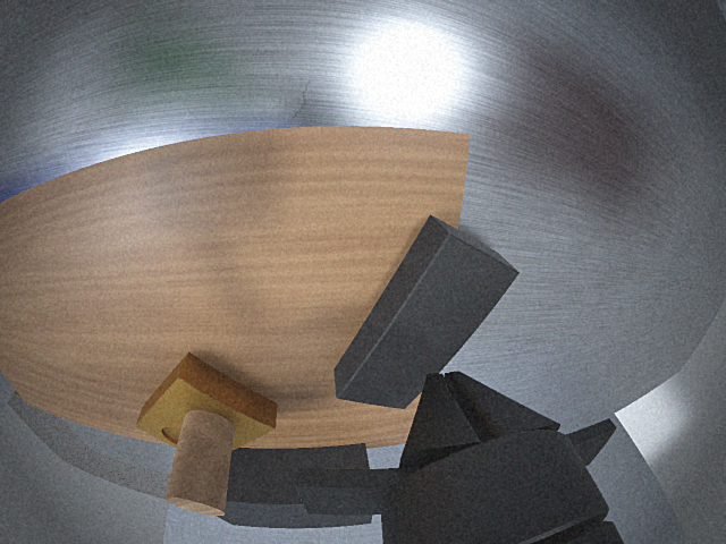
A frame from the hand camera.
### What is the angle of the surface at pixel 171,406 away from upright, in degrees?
90 deg

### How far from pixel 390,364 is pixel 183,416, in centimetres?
13.6 cm

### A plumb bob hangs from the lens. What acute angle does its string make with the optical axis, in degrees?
31 deg

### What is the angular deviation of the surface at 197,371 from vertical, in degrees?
0 deg

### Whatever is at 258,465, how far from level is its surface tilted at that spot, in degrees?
90 deg

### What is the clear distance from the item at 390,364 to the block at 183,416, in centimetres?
5.2 cm

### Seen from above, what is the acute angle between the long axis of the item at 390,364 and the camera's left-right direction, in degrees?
63 deg

